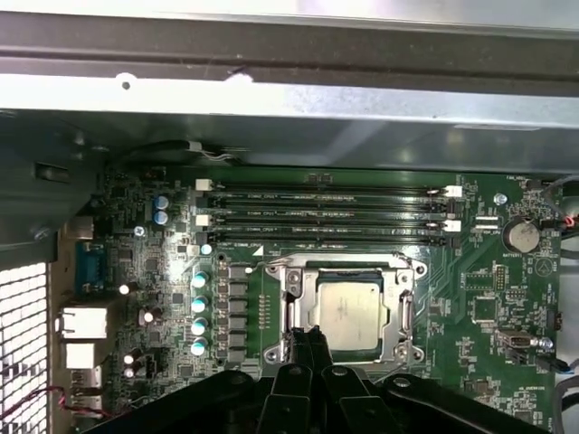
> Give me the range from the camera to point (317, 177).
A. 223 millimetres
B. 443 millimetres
A
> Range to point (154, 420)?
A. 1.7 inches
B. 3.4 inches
B
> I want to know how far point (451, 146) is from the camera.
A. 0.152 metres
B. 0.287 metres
A
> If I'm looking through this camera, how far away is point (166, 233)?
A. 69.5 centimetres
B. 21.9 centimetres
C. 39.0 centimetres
B
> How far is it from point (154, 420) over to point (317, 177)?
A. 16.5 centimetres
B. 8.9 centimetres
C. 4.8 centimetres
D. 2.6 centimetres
A
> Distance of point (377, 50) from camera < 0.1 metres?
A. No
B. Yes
B
